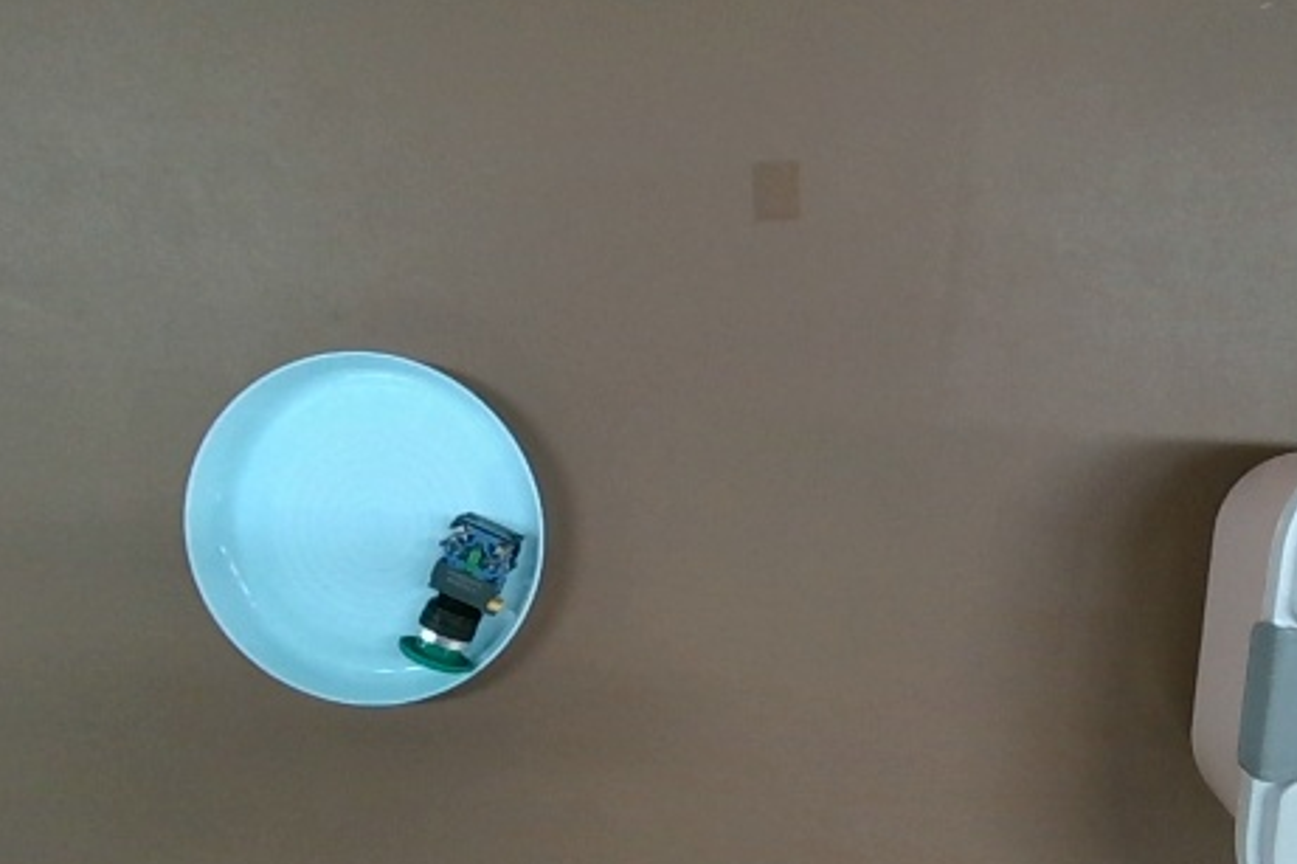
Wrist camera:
<question>Is the breadth of the pale blue plate smaller than 3 inches?
[A] Yes
[B] No</question>
<answer>B</answer>
